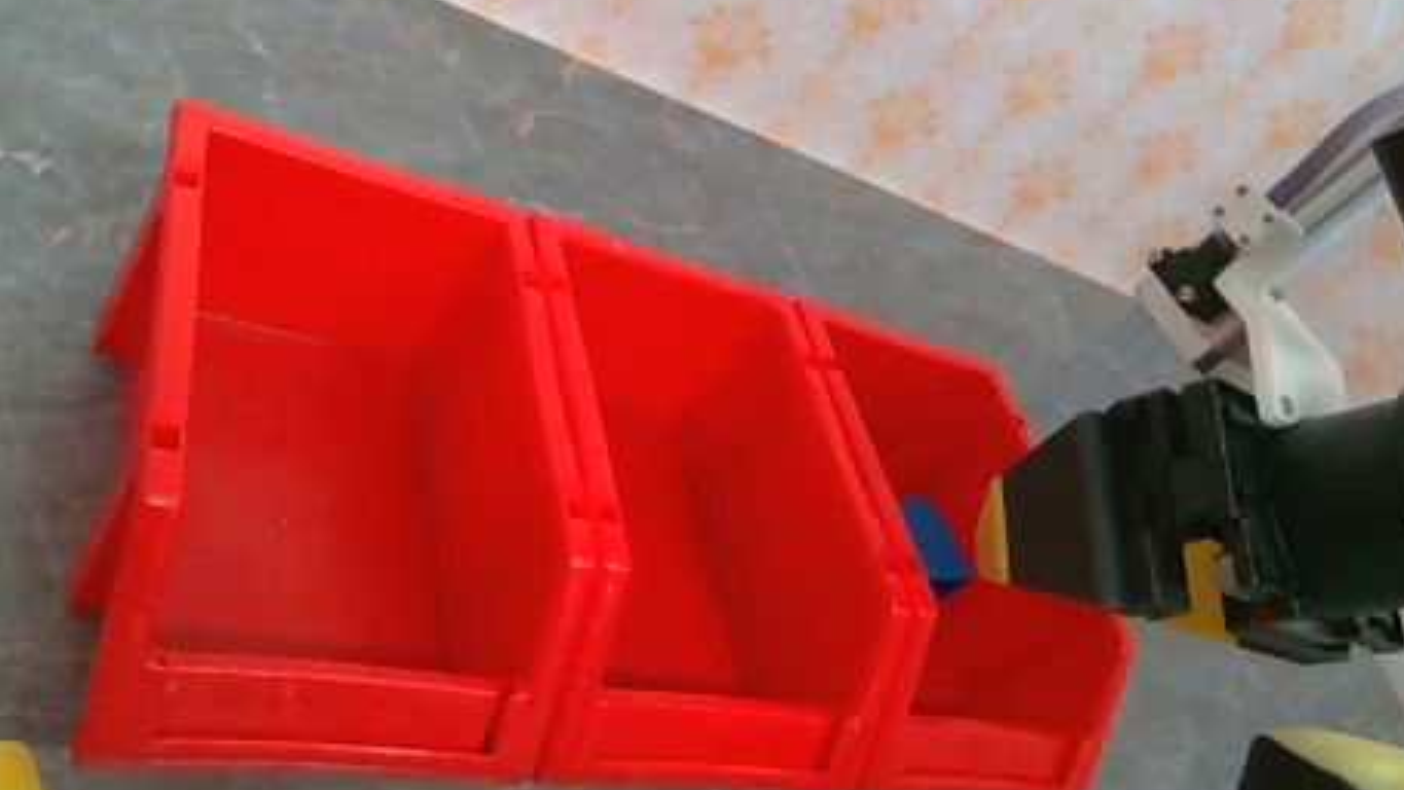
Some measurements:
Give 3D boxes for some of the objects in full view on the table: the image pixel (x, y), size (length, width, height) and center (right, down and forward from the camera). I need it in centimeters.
- red plastic bin: [347, 516], [17.2, 11.9, 8.0], [-11.1, 2.0, 34.3] cm

